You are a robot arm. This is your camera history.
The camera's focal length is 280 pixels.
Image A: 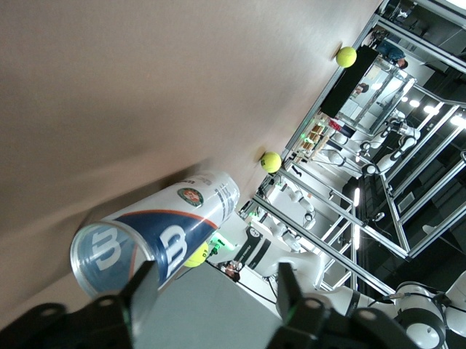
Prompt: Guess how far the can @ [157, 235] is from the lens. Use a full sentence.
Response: The depth of the can @ [157, 235] is 20.7 cm.

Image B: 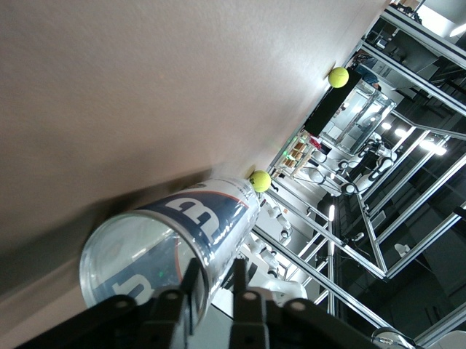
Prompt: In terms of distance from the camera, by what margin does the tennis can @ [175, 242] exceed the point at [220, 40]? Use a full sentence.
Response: The depth gap between the point at [220, 40] and the farther tennis can @ [175, 242] is 8.9 cm.

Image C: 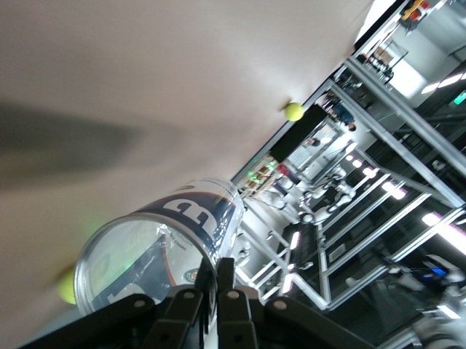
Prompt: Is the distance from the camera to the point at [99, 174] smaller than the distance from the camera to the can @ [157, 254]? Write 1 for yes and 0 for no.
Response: 0

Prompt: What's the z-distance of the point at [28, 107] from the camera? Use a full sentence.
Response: From the viewpoint of this photo, the point at [28, 107] is 16.8 cm away.

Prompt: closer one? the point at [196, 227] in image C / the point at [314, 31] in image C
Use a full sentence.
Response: For the point at [196, 227] in image C versus the point at [314, 31] in image C, closer to the camera is the point at [196, 227] in image C.

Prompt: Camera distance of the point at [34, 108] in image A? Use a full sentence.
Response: The point at [34, 108] in image A is at a depth of 12.0 cm.

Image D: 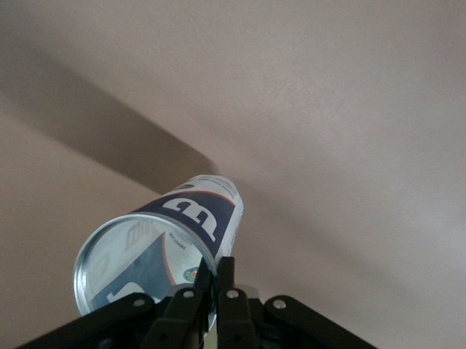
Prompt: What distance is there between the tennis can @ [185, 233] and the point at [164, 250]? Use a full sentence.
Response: The segment joining the tennis can @ [185, 233] and the point at [164, 250] has a length of 8.2 cm.

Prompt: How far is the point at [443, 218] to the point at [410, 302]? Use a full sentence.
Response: The estimated distance from the point at [410, 302] to the point at [443, 218] is 23.4 cm.

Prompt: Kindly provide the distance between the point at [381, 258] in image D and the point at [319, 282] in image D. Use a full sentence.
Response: The distance separating the point at [381, 258] in image D and the point at [319, 282] in image D is roughly 12.4 cm.

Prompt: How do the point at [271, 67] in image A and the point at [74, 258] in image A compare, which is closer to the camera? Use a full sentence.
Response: From the camera's viewpoint, the closer of the point at [271, 67] in image A and the point at [74, 258] in image A is the point at [74, 258] in image A.

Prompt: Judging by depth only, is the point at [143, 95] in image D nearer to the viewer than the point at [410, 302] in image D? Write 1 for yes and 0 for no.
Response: 1

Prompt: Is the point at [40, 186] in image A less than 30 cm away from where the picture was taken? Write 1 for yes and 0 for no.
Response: 1

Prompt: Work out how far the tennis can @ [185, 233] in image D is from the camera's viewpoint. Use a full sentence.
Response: The tennis can @ [185, 233] in image D lies at roughly 14.3 cm from the camera.

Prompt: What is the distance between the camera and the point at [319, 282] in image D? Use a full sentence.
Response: From the lens, the point at [319, 282] in image D is about 52.3 cm away.

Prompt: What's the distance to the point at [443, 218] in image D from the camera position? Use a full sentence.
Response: The depth of the point at [443, 218] in image D is 49.5 cm.

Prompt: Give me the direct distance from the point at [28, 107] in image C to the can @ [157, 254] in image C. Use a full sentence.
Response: The segment joining the point at [28, 107] in image C and the can @ [157, 254] in image C has a length of 12.4 cm.

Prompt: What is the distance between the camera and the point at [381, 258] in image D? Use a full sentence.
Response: The image puts the point at [381, 258] in image D at a depth of 52.2 cm.

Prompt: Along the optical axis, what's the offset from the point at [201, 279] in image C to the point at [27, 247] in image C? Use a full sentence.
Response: The camera's distance to the point at [27, 247] in image C is greater than its distance to the point at [201, 279] in image C by 16.7 cm.

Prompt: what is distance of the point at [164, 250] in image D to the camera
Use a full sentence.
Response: The image puts the point at [164, 250] in image D at a depth of 21.5 cm.

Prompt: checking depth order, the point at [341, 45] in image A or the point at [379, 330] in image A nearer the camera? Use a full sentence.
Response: Of the point at [341, 45] in image A and the point at [379, 330] in image A, the shallower in depth is the point at [379, 330] in image A.

